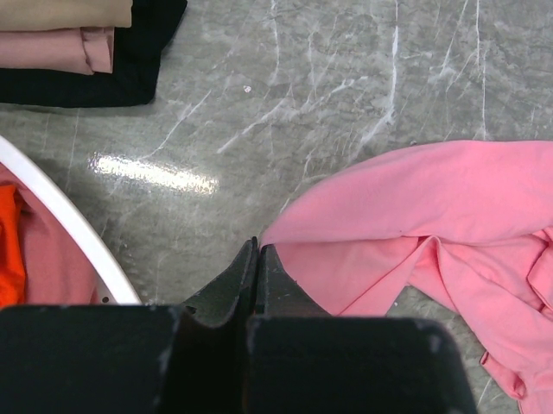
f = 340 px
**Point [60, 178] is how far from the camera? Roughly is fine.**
about 28cm

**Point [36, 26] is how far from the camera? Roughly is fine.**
about 21cm

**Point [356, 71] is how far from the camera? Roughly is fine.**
about 34cm

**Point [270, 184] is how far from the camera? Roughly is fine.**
about 32cm

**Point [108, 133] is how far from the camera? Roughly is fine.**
about 29cm

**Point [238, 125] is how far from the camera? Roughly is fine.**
about 31cm

